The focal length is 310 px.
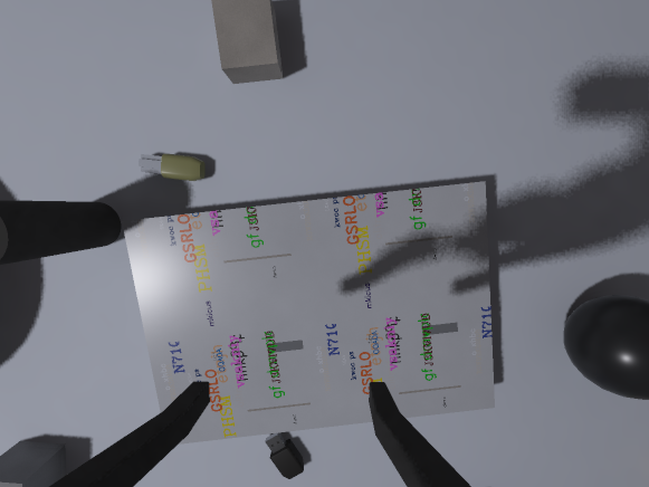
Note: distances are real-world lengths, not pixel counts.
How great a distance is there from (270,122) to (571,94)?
214mm

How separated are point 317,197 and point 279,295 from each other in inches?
2.95

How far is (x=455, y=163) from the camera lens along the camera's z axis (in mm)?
220

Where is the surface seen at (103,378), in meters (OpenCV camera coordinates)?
(-0.171, 0.104, 0.243)

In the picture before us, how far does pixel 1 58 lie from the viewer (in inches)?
8.48

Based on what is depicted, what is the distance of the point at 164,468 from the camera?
0.252m

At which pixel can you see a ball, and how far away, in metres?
(630,346), 0.176 metres

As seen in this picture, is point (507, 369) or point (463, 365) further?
point (507, 369)

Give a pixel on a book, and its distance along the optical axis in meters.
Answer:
[318,308], 0.208 meters

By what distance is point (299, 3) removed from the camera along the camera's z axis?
8.21 inches

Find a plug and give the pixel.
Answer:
(285,456)

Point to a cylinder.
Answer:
(41,229)

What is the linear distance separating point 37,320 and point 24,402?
70mm

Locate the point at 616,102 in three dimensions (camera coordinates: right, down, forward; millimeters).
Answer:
(208, -101, 213)

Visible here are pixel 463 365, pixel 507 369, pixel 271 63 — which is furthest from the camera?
pixel 507 369

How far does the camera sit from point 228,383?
8.47 inches

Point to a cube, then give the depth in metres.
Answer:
(19,476), 0.220 metres

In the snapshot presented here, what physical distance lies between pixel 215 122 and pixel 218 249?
0.090m

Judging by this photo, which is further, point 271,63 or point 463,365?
point 463,365

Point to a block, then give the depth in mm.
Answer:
(247,35), 189 mm

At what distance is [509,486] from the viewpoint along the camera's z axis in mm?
251

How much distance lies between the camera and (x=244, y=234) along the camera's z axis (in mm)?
202

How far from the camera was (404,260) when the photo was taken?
0.203 m
